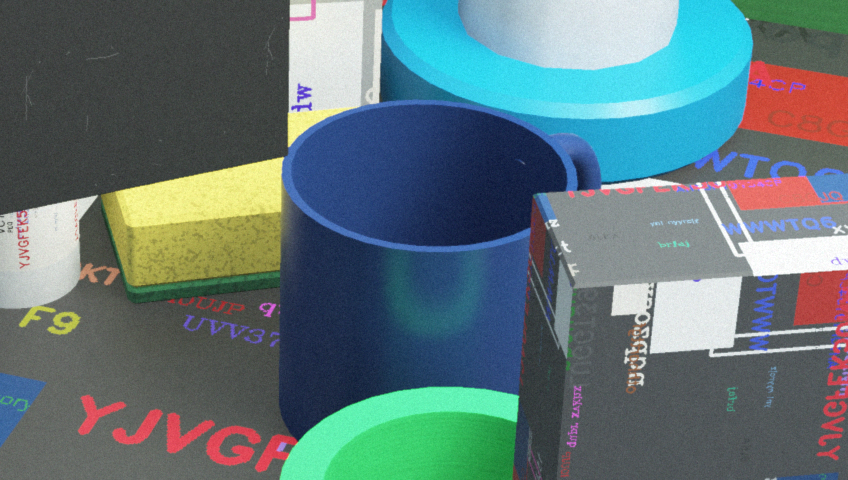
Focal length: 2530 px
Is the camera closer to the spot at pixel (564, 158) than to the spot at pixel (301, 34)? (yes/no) Yes.
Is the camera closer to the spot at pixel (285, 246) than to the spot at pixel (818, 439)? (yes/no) No.
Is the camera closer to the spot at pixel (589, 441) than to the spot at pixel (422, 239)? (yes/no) Yes.
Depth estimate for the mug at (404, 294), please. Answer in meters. 0.748
